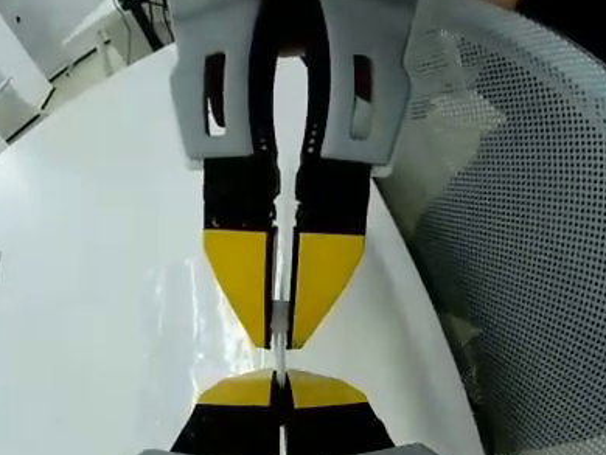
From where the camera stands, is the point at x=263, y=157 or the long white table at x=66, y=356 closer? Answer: The nearer one is the point at x=263, y=157.
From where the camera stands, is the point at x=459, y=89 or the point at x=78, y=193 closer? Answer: The nearer one is the point at x=459, y=89.
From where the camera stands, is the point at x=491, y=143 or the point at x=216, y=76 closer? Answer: The nearer one is the point at x=216, y=76.
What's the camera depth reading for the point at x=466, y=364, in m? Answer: Maybe 0.219 m.
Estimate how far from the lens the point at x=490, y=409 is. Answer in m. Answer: The point at x=490, y=409 sits about 0.194 m away.
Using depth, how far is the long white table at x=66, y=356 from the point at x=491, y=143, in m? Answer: About 0.429 m, straight-line.
